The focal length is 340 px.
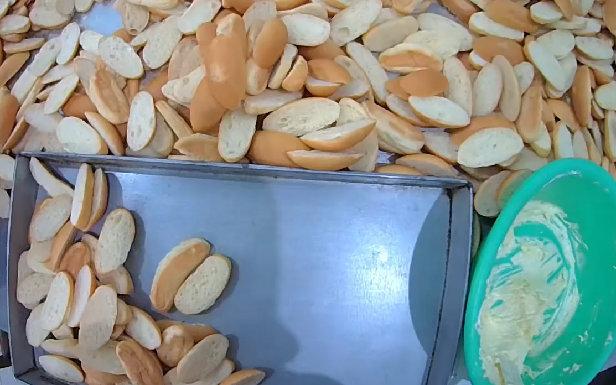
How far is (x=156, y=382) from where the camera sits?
34.4 cm

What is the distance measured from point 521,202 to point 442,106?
0.153 m

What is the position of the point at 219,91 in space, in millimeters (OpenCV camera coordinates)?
(-92, -105, 337)

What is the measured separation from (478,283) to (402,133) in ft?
0.613

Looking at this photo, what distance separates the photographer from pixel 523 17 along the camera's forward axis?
14.69 inches

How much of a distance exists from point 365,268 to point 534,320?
0.887 feet

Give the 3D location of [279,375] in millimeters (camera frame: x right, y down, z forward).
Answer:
(-30, 237, 396)

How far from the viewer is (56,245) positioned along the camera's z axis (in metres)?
0.350

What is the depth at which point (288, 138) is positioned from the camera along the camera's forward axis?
1.245ft

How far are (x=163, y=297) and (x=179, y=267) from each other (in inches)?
1.77

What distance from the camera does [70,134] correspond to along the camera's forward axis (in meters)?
0.371

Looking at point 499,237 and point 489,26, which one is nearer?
point 499,237

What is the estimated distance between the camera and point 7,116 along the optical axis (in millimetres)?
369

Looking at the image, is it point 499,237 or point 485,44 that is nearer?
point 499,237

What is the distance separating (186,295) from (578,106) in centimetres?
59.4

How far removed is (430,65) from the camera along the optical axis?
1.363 feet

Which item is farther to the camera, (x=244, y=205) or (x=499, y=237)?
(x=244, y=205)

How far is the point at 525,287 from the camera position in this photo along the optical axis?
0.394 meters

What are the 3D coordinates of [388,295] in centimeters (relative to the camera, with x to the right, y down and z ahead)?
(10.3, 13.0, 40.9)

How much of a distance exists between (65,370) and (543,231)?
0.720m

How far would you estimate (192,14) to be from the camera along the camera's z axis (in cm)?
38.7
